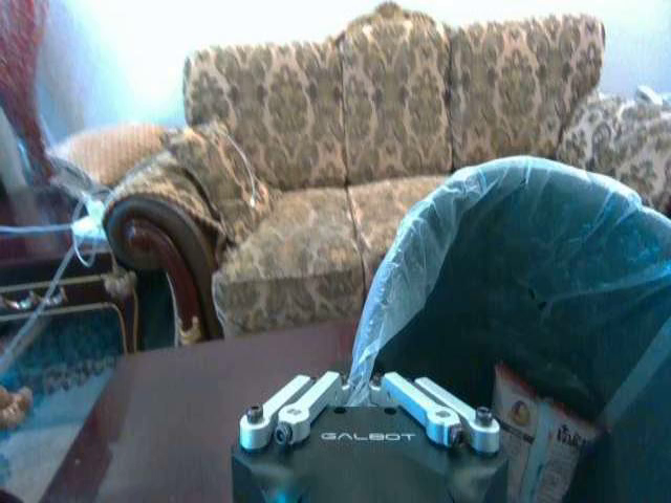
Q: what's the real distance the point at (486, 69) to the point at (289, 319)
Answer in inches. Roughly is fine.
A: 49 inches
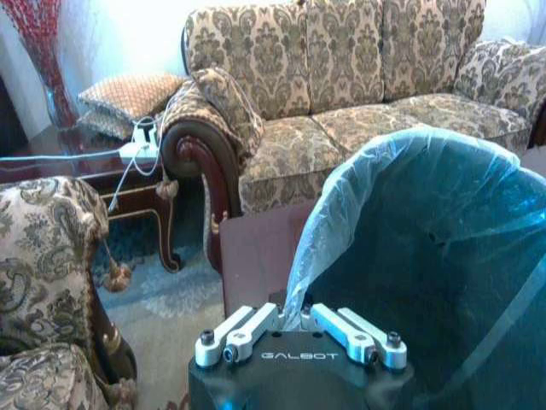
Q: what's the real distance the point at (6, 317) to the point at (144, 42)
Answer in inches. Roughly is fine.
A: 60 inches
